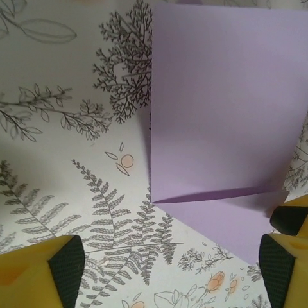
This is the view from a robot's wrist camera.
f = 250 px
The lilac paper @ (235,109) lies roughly 3.3 inches from the fingertips.
